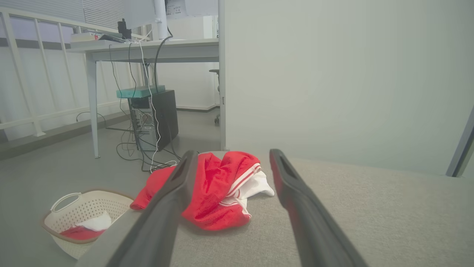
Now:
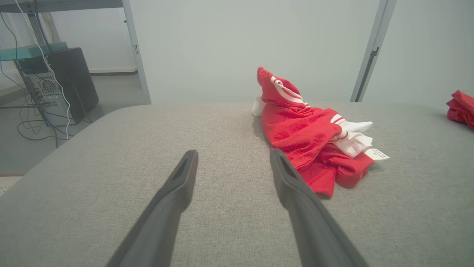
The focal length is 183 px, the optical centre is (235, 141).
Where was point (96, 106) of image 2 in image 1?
[175, 137]
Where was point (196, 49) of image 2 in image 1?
[274, 103]
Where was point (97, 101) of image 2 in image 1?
[177, 132]
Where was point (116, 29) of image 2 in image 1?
[200, 75]
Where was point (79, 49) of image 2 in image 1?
[173, 91]
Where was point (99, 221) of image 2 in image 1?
out of view
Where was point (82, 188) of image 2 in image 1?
[183, 236]
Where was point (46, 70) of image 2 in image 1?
[147, 107]
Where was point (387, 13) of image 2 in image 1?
out of view
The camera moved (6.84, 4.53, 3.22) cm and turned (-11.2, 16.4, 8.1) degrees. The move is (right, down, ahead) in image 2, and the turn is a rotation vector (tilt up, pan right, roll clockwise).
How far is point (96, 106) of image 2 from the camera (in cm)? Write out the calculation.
Same point in image 1: (175, 137)
Lens distortion: small
Without the rotation = (175, 137) rotated by (11.2, -16.4, -8.1) degrees = (104, 111)
Shift in x = 104 - 96 = 8 px, too small to triangulate
Depth ~ 159.4 cm
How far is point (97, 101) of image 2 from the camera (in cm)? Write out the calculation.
Same point in image 1: (177, 132)
Lens distortion: small
Without the rotation = (177, 132) rotated by (11.2, -16.4, -8.1) degrees = (105, 105)
Shift in x = 105 - 97 = 8 px, too small to triangulate
Depth ~ 160.4 cm
